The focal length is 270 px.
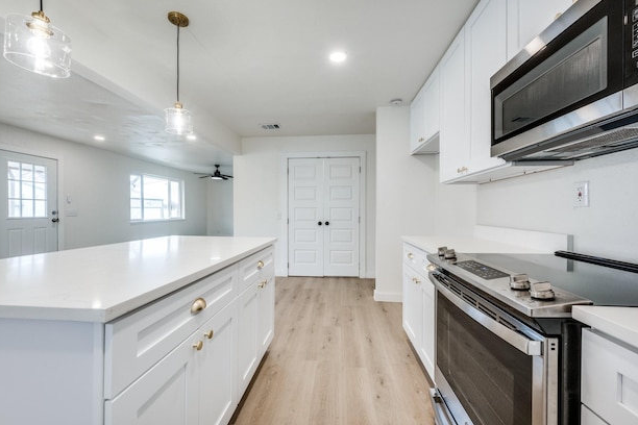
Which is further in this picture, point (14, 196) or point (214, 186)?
point (214, 186)

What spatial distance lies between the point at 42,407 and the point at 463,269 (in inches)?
53.6

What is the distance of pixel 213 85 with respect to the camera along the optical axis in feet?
9.37

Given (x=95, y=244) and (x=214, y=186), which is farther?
(x=214, y=186)

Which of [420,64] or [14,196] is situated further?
[14,196]

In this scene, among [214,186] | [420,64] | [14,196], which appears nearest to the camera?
[420,64]

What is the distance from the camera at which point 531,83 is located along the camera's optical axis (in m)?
1.07

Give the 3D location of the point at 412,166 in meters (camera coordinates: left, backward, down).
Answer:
(-1.18, -3.38, -0.58)

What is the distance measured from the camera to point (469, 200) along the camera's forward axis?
247 cm

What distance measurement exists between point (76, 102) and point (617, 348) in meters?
4.43

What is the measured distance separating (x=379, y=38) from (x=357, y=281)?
339cm

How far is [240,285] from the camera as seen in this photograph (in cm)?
145

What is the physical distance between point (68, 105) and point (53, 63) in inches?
97.8

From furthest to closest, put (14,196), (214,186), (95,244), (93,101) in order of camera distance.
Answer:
(214,186) > (95,244) > (14,196) > (93,101)

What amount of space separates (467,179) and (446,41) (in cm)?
108

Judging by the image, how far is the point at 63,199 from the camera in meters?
4.72

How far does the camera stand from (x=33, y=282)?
2.68 feet

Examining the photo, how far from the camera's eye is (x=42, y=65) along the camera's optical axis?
1.33m

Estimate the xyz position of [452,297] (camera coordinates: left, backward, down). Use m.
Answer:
(-0.57, -1.14, 0.36)

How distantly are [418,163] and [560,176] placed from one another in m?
1.99

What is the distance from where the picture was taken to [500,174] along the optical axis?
69.1 inches

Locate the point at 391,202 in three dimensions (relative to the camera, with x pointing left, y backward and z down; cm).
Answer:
(-93, -342, -13)

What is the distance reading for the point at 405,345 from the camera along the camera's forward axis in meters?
2.29
